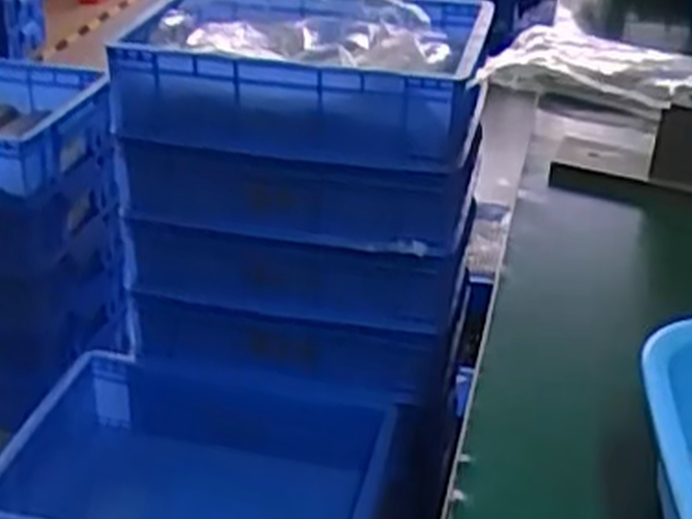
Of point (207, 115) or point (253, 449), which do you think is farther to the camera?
point (253, 449)

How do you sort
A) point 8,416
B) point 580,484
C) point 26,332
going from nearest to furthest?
point 580,484 → point 26,332 → point 8,416

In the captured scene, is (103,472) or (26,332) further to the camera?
(26,332)

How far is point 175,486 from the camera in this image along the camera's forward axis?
4.384 feet

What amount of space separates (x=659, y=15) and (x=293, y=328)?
583mm

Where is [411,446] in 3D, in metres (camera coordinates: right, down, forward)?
(0.080, 0.228, 1.295)

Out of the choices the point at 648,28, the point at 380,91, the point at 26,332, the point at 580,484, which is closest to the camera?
the point at 580,484

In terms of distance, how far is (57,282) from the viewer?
1562 millimetres

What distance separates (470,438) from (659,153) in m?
0.346

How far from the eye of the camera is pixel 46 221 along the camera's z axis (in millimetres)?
1525

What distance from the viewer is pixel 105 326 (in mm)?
1692

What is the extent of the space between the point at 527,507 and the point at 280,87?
0.724 meters

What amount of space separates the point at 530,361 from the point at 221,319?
733 mm

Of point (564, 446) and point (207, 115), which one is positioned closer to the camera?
point (564, 446)

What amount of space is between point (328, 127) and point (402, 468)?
435 millimetres

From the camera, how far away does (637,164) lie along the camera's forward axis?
81.2cm

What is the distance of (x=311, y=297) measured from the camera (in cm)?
126.3

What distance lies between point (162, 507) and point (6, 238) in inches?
18.11

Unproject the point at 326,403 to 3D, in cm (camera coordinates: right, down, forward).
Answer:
(-2.4, 17.7, 129.9)

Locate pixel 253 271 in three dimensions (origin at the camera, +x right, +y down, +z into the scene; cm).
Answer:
(-11.2, 1.4, 126.3)

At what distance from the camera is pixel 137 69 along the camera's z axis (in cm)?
116.5

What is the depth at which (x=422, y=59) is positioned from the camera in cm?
122.0

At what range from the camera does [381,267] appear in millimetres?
1215
